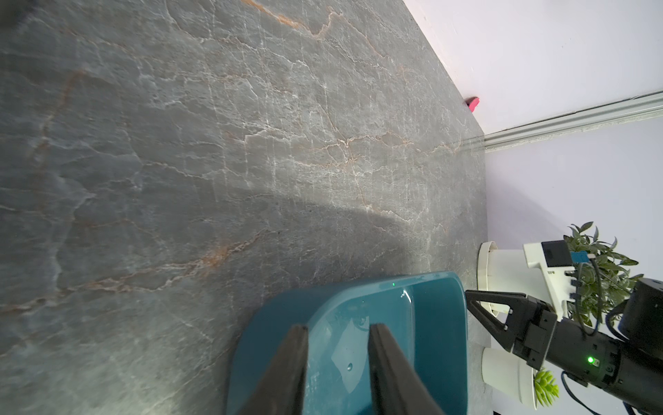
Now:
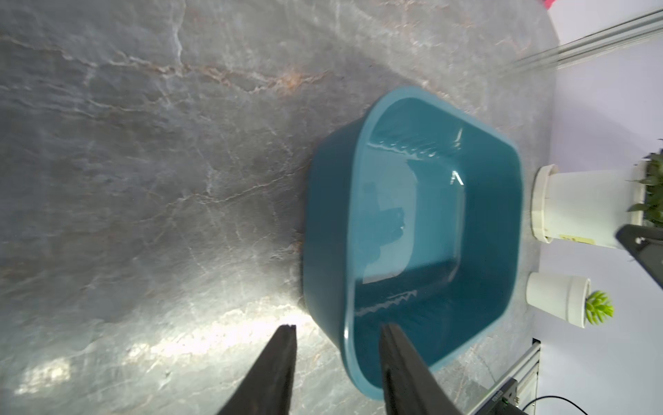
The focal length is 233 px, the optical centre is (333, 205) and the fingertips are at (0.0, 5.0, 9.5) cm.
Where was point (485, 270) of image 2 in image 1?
[438, 382]
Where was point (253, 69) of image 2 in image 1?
[165, 261]
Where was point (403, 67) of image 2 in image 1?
[345, 200]
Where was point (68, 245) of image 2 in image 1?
out of view
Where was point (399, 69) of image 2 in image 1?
[341, 203]
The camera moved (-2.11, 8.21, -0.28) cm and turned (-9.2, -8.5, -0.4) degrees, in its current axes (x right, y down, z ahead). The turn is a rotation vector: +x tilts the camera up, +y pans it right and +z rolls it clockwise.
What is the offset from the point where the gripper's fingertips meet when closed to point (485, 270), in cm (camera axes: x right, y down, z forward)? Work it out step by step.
Same point in image 1: (438, 382)
Lens distortion: small, but non-square pixels can throw off triangulation
Depth ≈ 26.0 cm
Right of the camera ≈ 16.9 cm
Down from the camera ≈ 6.8 cm
From the fingertips = (right, down, depth) - fingertips = (16.9, 6.8, 26.0) - (0.0, 5.0, 9.5) = (16.9, 1.8, 16.5) cm
Between the fingers? no
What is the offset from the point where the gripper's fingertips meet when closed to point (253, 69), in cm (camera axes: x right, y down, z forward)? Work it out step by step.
Same point in image 1: (165, 261)
Lens distortion: small, but non-square pixels can throw off triangulation
Depth ≈ 14.0 cm
Right of the camera ≈ -4.9 cm
Down from the camera ≈ -7.6 cm
From the fingertips = (right, down, depth) - fingertips = (-4.9, -7.6, 14.0) - (0.0, 5.0, 9.5) = (-4.9, -12.6, 4.5) cm
Between the fingers? no
